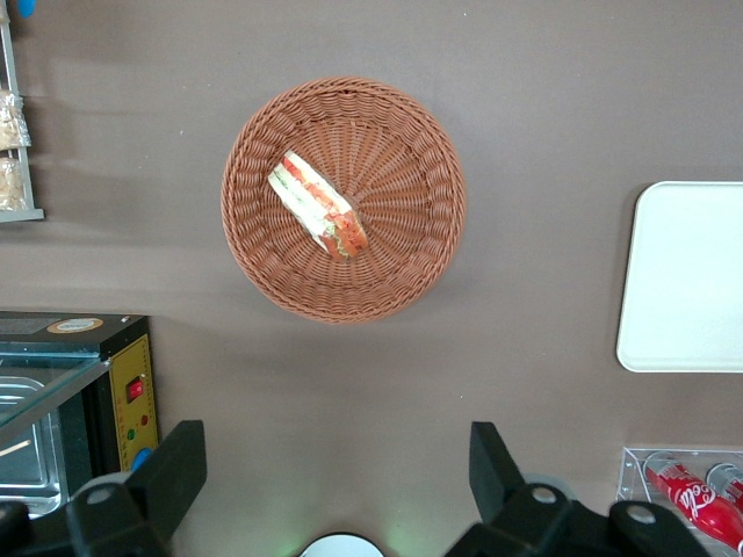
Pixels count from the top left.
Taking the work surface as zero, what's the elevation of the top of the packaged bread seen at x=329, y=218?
about 131 mm
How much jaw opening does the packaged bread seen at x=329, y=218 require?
about 50 mm
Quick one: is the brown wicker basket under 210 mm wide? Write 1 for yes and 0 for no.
0
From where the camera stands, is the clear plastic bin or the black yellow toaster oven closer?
the black yellow toaster oven
